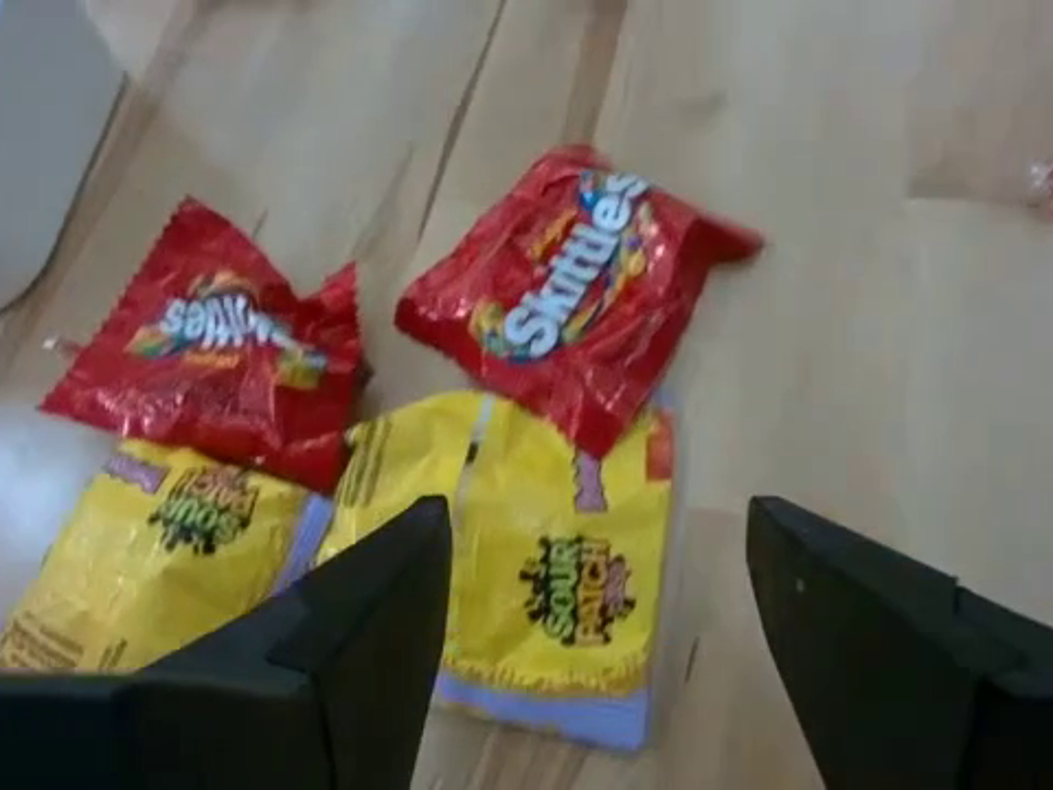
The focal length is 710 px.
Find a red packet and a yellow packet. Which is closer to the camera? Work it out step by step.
Red packet: pixel (564, 288), depth ~ 18.2 cm
Yellow packet: pixel (553, 576), depth ~ 15.2 cm
Depths: 15.2 < 18.2
Closer: yellow packet
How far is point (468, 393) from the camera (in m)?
0.180
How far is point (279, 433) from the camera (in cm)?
16.9
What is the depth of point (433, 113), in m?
0.231
